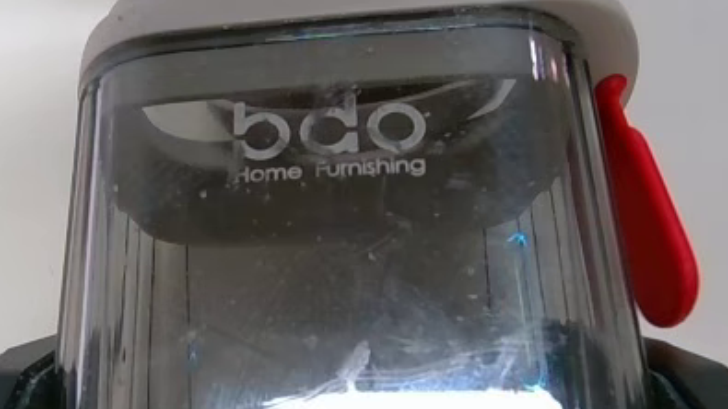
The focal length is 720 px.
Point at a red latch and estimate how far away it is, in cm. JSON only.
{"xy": [660, 258], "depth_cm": 9.7}
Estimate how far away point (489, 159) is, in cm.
8.4
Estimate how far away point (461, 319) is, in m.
0.079
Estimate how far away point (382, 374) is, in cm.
7.8
